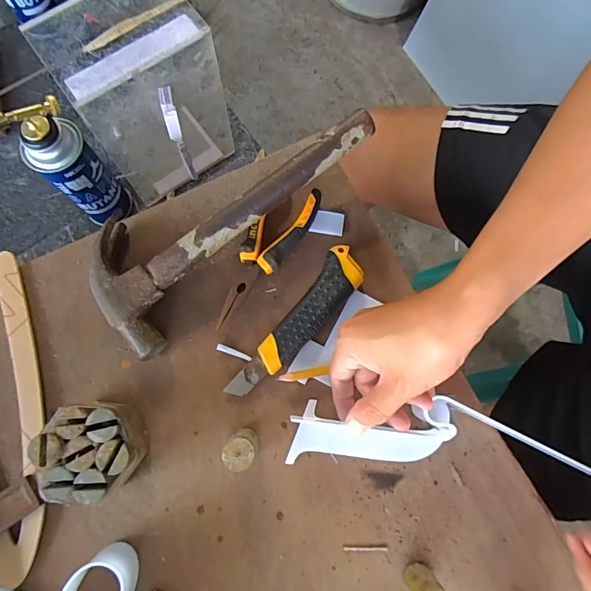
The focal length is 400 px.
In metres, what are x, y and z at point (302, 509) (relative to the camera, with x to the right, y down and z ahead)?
(0.005, 0.183, 0.346)

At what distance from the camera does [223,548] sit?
13.29 inches

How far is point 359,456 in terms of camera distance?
354 mm

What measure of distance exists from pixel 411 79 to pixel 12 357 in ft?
4.53

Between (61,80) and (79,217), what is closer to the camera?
(61,80)

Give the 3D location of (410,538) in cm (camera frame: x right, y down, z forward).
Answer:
(9.7, 20.6, 34.6)

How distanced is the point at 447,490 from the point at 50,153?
520 mm

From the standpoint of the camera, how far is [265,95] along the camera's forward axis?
4.179 ft

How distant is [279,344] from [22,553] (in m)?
0.27

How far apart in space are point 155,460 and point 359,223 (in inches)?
11.43

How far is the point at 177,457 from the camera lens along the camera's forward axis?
35.1cm

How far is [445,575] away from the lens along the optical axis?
13.41 inches

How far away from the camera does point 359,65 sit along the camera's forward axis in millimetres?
1295

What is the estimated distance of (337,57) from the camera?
1313 mm

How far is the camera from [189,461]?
1.149 feet

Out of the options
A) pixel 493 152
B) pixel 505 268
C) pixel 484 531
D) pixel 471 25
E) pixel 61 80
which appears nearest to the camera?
pixel 505 268

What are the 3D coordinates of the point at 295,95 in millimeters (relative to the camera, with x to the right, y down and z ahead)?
(0, -648, 1287)

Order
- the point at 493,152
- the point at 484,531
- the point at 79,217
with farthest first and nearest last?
the point at 79,217, the point at 493,152, the point at 484,531

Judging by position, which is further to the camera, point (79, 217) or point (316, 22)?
point (316, 22)

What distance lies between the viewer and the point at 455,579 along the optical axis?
0.34 meters

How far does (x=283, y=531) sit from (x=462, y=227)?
0.39 meters

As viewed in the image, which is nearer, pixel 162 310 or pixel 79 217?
pixel 162 310

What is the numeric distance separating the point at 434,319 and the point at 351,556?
220 millimetres
